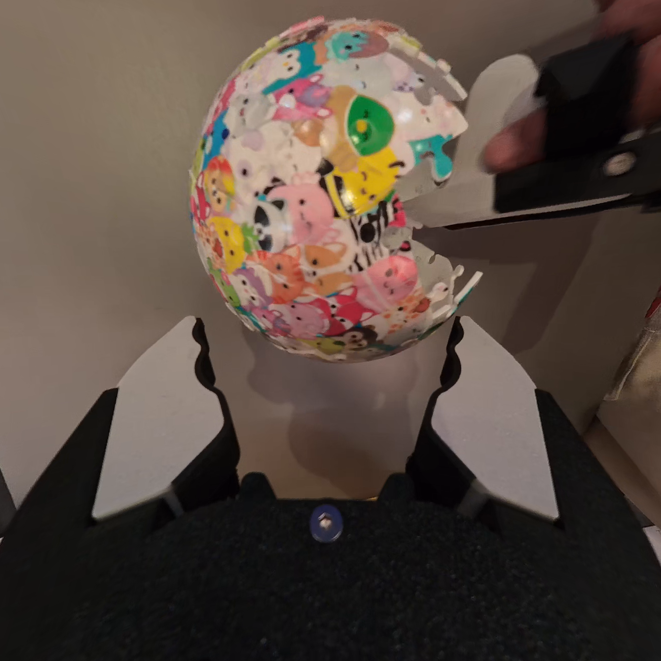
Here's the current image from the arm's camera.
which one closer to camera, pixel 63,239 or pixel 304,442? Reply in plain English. Pixel 63,239 is closer.
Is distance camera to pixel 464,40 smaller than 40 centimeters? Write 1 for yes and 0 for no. 1
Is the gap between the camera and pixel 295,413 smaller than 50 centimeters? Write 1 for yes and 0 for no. 1
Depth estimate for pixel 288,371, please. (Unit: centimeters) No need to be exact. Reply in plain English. Around 23 centimeters.
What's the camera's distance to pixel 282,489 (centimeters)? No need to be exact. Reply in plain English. Estimated at 27 centimeters.
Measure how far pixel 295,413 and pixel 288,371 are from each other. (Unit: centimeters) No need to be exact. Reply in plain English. About 4 centimeters, straight-line.
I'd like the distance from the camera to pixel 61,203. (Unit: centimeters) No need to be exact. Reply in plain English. Maybe 16 centimeters.
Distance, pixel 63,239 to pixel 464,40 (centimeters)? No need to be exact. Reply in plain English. Looks like 27 centimeters.
